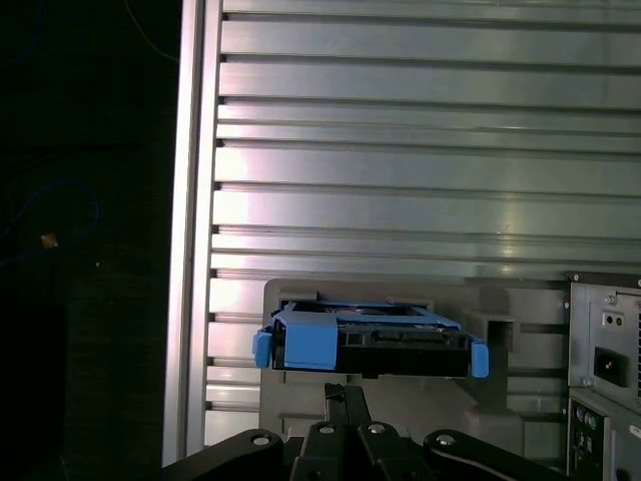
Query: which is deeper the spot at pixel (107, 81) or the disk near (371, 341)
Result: the spot at pixel (107, 81)
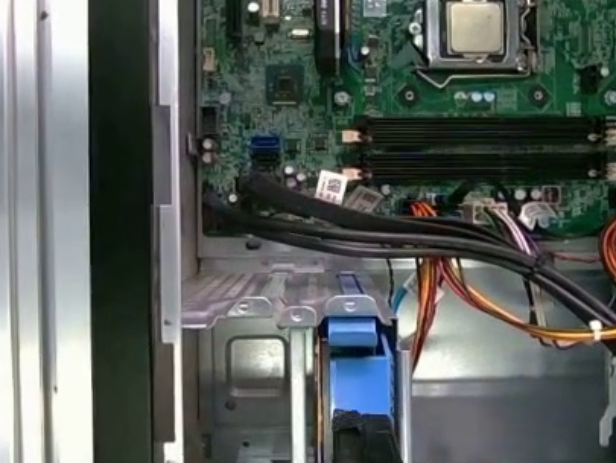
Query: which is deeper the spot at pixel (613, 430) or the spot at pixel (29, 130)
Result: the spot at pixel (29, 130)
